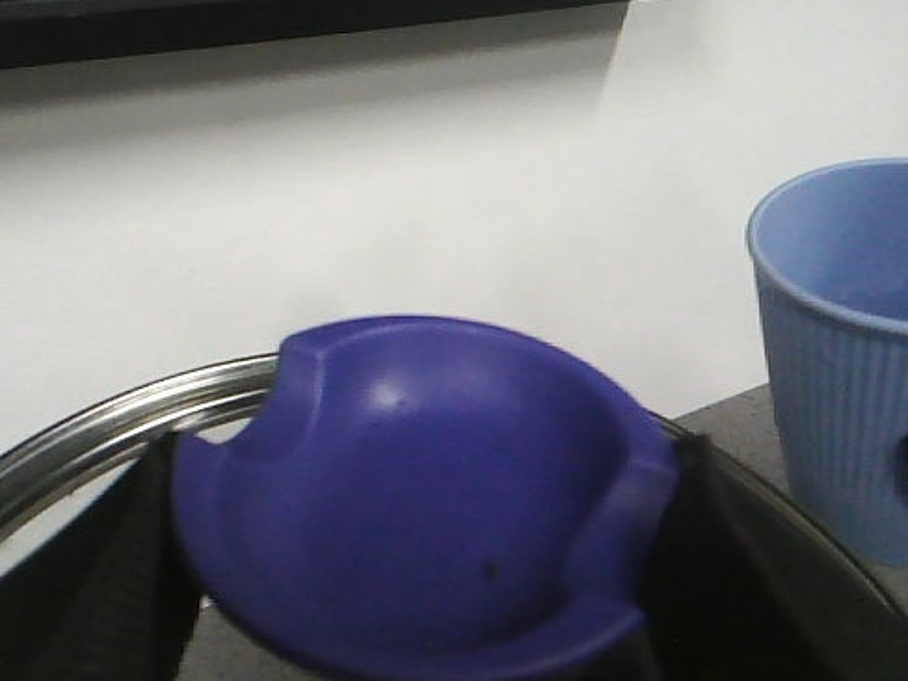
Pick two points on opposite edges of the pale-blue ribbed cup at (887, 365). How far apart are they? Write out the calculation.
Physical size ≈ 12.3 cm
Edges: (887, 160), (887, 562)
Apparent size = 562 - 160 = 402 px
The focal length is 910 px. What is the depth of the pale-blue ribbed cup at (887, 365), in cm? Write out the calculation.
Depth = focal length * physical size / apparent size = 910 * 12.3 / 402 = 27.8 cm
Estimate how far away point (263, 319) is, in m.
0.457
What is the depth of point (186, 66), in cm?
40.1
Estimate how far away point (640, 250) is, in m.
0.576
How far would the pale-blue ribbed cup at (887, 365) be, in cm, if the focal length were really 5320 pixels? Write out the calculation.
Depth = focal length * physical size / apparent size = 5320 * 12.3 / 402 = 162.8 cm
